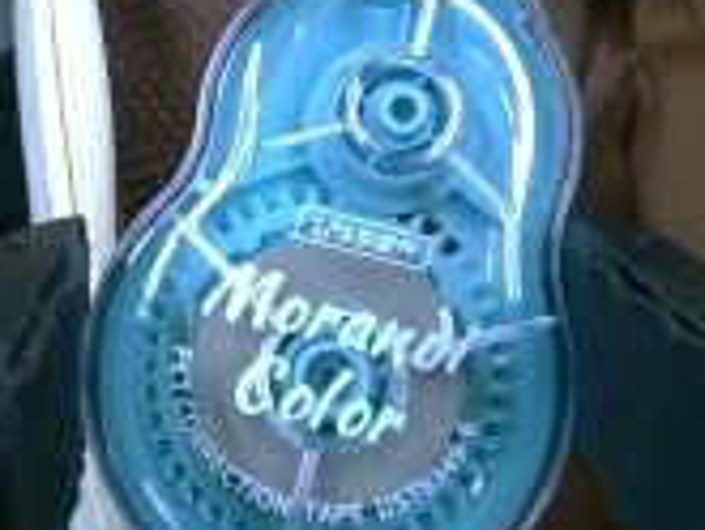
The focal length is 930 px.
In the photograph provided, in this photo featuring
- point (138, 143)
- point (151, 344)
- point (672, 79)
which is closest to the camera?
point (151, 344)

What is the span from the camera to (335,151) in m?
0.098

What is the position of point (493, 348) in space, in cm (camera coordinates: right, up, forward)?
(1.4, -0.8, 9.9)

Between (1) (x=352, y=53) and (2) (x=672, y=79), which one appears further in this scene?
(2) (x=672, y=79)

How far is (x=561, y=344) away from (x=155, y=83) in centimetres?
10.1

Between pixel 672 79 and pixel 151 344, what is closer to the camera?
pixel 151 344

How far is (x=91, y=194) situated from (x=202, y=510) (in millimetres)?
59

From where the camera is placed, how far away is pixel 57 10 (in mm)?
145

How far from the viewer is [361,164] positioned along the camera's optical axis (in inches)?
3.84

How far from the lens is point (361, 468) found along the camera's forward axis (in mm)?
96

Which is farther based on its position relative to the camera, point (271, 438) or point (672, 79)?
point (672, 79)

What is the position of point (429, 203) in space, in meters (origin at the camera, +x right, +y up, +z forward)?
(0.008, 0.007, 0.099)

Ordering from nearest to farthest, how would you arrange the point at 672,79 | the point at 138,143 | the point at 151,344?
the point at 151,344
the point at 672,79
the point at 138,143

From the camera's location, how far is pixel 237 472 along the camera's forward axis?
95 millimetres

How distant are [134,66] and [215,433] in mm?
99

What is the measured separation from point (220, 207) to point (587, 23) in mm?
90

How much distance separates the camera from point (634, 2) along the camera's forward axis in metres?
0.148

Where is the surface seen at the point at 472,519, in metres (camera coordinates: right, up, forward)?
(0.012, -0.025, 0.096)

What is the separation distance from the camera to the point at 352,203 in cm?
9.8

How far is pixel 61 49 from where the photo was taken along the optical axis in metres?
0.144

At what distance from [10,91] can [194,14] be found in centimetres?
17.8

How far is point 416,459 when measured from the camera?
0.097 metres
